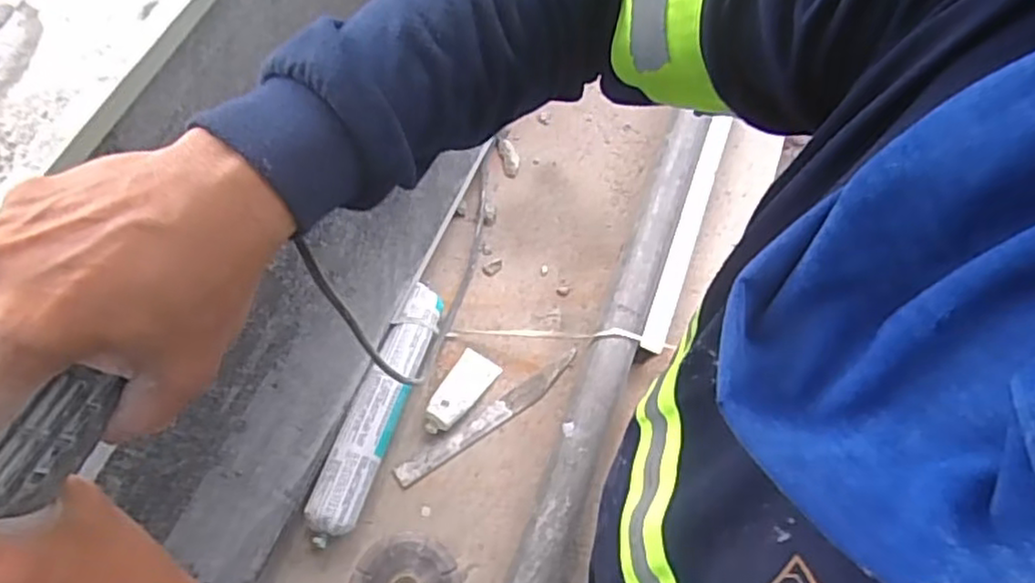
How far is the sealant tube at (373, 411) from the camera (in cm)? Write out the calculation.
Edge pixels: (431, 290), (321, 536)
Physical span across the line of sight ≈ 27.8 cm
Span in the image = √((431 - 321)² + (536 - 290)²) = 269 px
Focal length ≈ 680 px
Depth = focal length × physical span / span in the image = 680 × 27.8 / 269 = 70.3 cm
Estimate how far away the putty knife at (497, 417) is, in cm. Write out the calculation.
Edge pixels: (395, 479), (574, 360)
Physical span across the line of sight ≈ 22.6 cm
Span in the image = √((574 - 395)² + (479 - 360)²) = 215 px
Depth = focal length × physical span / span in the image = 680 × 22.6 / 215 = 71.5 cm
